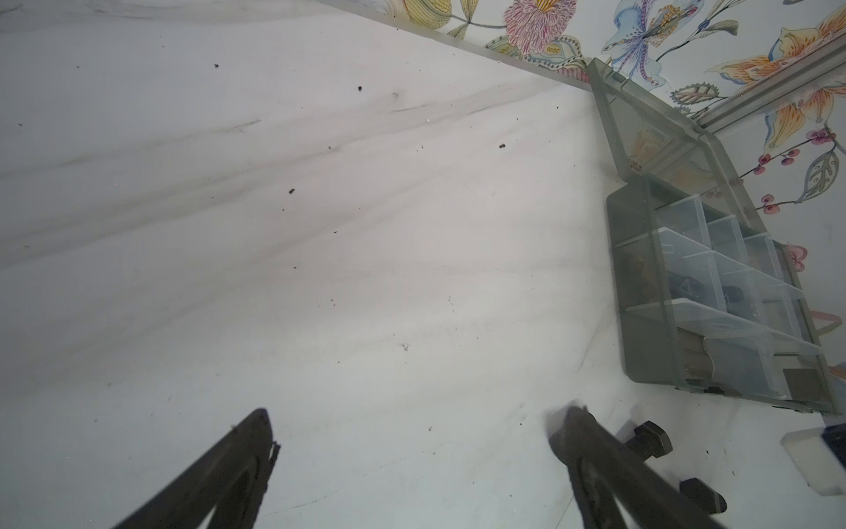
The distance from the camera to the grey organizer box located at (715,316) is 27.7 cm.
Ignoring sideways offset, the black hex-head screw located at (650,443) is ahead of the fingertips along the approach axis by 9.0 cm.
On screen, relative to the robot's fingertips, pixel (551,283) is higher.
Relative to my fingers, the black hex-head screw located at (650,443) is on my right.
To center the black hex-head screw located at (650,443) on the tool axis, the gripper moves 19.0 cm right and 15.0 cm down.
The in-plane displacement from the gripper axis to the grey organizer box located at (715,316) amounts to 27.8 cm right and 8.4 cm down.
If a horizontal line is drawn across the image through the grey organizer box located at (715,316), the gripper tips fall below it.
